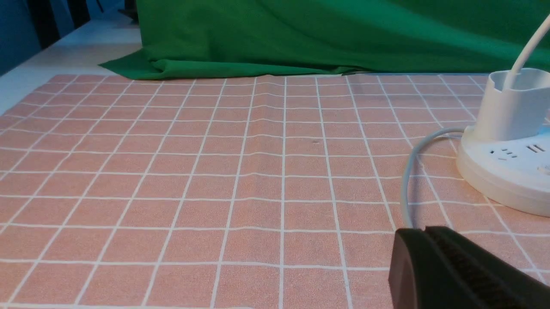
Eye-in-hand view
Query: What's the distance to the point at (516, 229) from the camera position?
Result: ~330 mm.
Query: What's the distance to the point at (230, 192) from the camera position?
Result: ~379 mm.
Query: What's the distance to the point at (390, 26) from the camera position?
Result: ~586 mm.
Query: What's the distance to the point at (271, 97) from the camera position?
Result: ~563 mm.
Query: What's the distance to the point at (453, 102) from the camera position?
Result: ~537 mm.
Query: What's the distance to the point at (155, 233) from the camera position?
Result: ~333 mm.
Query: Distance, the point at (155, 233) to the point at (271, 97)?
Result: ~294 mm.
